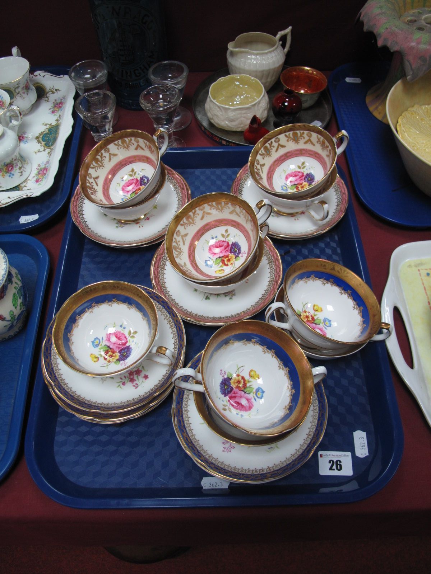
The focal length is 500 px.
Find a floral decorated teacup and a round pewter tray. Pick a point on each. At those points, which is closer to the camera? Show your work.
Floral decorated teacup: at (254, 377), depth ≈ 47.0 cm
Round pewter tray: at (237, 136), depth ≈ 66.6 cm
Depths: 47.0 < 66.6
Closer: floral decorated teacup
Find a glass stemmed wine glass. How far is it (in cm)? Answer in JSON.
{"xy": [176, 80], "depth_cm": 66.5}
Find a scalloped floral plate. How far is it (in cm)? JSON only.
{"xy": [245, 455], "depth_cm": 44.0}
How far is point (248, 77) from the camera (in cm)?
68.7
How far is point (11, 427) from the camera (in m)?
0.478
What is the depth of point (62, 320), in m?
0.484
